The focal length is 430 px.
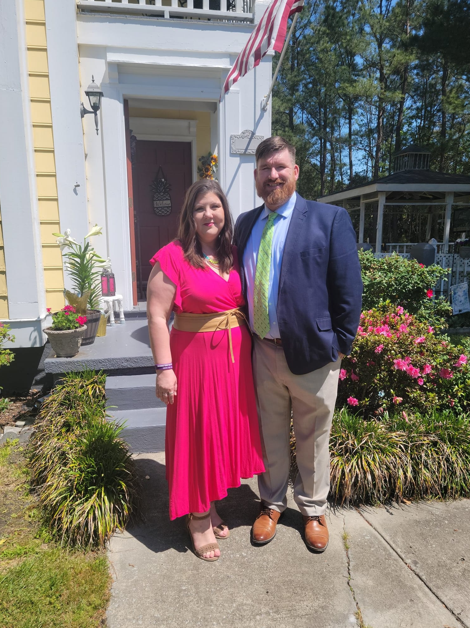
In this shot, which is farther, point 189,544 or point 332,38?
point 332,38

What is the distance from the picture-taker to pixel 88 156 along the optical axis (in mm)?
4863

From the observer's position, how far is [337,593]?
208 cm

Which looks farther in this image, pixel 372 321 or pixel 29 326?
pixel 29 326

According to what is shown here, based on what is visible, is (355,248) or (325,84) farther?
(325,84)

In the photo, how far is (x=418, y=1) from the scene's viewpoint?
2072 centimetres

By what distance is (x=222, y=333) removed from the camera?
2266 millimetres

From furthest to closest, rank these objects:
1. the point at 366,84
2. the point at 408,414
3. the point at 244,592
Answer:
the point at 366,84 > the point at 408,414 > the point at 244,592

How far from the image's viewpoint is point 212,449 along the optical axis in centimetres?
230

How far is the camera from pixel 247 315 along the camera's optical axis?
2404 mm

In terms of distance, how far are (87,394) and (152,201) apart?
424 cm

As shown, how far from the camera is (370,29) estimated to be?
72.9 ft

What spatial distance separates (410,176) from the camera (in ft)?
43.6

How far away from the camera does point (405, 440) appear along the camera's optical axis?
295 centimetres

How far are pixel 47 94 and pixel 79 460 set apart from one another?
3.79m

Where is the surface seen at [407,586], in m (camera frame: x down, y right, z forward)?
(1.34, 0.85, 2.12)

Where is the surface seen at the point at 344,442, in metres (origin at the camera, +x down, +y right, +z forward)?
(0.86, 0.74, 2.89)

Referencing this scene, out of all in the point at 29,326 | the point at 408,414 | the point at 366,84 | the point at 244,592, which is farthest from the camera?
the point at 366,84

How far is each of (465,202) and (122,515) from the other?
1789 cm

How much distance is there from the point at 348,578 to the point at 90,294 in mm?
3404

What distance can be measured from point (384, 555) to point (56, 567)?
5.67 ft

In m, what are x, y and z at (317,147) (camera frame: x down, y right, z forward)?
(-10.25, 5.09, 26.47)

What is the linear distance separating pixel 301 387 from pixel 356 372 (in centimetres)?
131
